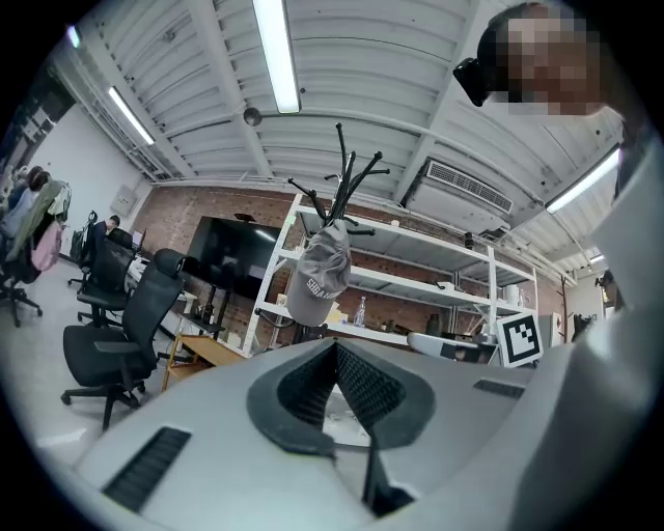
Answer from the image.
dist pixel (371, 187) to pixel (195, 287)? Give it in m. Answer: 2.81 m.
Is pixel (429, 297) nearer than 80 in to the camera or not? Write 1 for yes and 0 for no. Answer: 1
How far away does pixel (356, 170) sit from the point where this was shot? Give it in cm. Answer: 192 cm.
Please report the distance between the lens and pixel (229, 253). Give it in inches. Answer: 56 in.
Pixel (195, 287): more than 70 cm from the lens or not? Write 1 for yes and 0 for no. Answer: 1
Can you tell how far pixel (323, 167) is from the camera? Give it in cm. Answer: 199 cm.
